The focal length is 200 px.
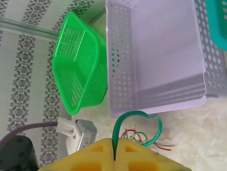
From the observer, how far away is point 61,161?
0.238ft

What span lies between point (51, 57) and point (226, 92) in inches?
31.04

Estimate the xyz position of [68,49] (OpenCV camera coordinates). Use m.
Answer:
(-0.192, -0.156, 0.856)

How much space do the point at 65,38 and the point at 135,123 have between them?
499 mm

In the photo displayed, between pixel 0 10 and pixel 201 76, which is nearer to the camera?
pixel 201 76

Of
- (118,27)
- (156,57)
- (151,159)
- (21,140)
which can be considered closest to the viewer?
(151,159)

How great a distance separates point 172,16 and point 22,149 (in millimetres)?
389

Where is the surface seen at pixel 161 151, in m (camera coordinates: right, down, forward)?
(0.104, 0.141, 0.434)

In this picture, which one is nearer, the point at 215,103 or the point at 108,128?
the point at 215,103

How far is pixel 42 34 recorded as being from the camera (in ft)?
2.980

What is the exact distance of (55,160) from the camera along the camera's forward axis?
0.858m

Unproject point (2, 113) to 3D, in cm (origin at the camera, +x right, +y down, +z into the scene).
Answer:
(-43.1, 10.8, 77.8)

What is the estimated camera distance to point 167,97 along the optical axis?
433 mm

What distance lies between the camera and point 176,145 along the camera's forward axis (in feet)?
1.326

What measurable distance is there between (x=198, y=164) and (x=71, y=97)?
464 mm

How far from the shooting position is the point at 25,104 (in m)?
0.832

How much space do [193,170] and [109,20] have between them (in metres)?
0.398

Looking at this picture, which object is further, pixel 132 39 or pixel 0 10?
pixel 0 10

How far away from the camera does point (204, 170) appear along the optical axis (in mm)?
350

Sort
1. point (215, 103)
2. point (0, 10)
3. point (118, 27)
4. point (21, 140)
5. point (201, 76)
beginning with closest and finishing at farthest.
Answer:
point (21, 140), point (215, 103), point (201, 76), point (118, 27), point (0, 10)

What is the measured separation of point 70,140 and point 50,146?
589 millimetres

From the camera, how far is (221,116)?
0.333 m

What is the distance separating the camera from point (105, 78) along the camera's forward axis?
0.600 meters
